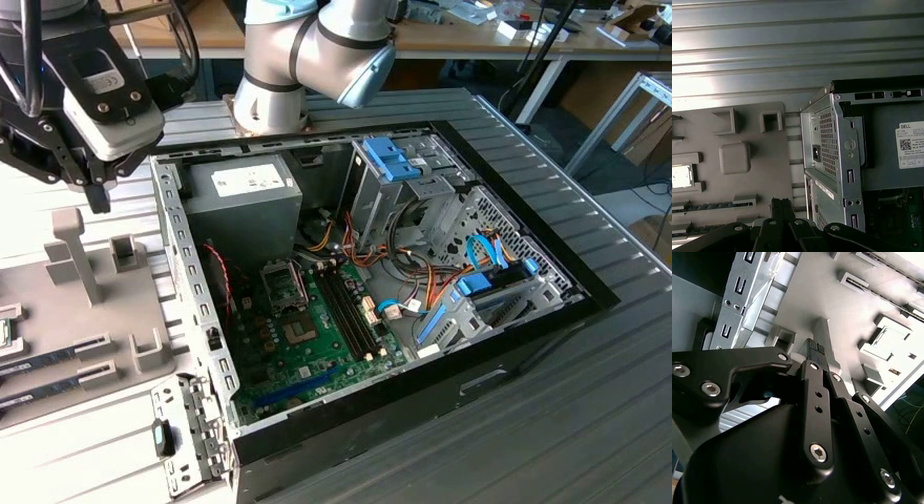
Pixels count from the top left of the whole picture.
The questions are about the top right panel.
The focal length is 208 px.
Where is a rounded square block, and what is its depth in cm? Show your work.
Position in the image: (735, 157)
Edges: (734, 143), (736, 173)
Apparent size = sqrt((736 - 734)^2 + (173 - 143)^2) = 30 px
Real size ≈ 2.9 cm
Distance = focal length * real size / apparent size = 208 * 2.9 / 30 = 20.1 cm
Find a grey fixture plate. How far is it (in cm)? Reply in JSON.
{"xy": [704, 139], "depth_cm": 34.2}
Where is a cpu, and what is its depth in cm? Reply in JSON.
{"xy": [680, 175], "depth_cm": 32.7}
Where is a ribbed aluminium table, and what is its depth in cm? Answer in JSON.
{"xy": [757, 53], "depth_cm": 35.6}
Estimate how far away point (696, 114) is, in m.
0.34
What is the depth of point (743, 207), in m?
0.32
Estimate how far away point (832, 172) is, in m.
0.24
